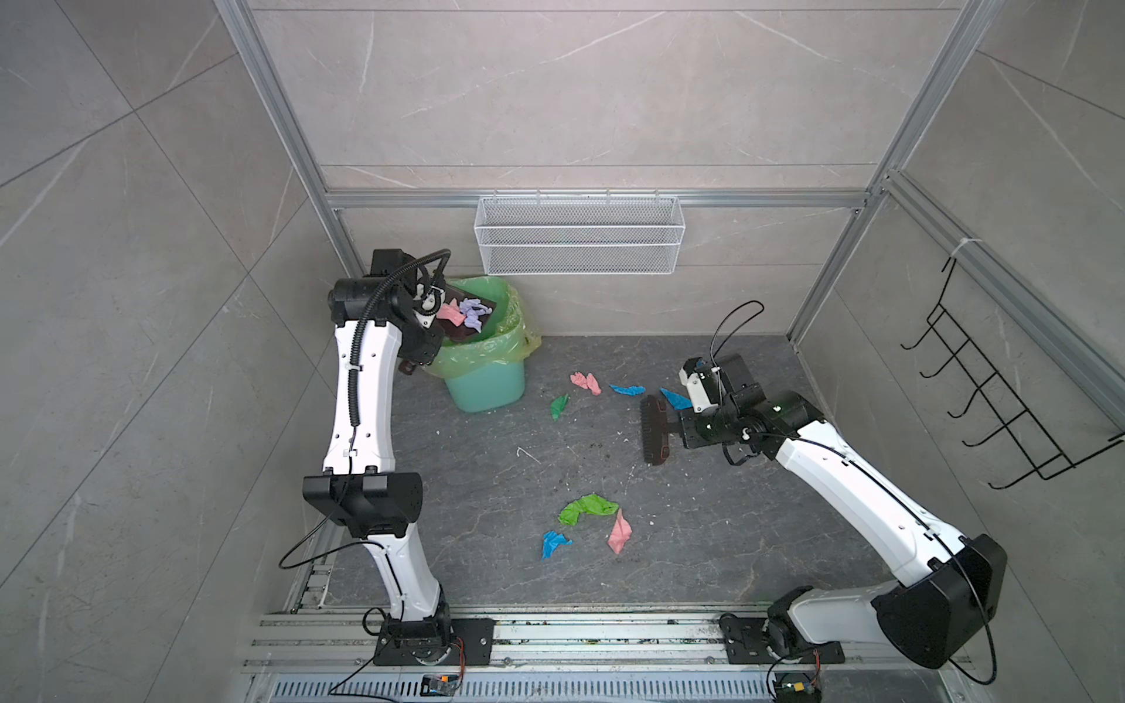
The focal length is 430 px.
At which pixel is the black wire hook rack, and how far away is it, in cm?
(1049, 463), 58.4 cm
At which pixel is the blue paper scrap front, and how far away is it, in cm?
(552, 540), 85.2 cm
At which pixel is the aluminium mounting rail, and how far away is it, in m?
(541, 655), 0.743 m
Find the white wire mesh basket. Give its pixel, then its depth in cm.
(511, 242), 95.5 cm
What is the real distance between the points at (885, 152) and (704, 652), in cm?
103.6
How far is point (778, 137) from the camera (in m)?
0.86
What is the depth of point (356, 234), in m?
1.02
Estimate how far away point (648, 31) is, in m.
0.72
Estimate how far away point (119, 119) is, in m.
0.53
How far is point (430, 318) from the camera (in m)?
0.69
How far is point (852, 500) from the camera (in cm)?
46.6
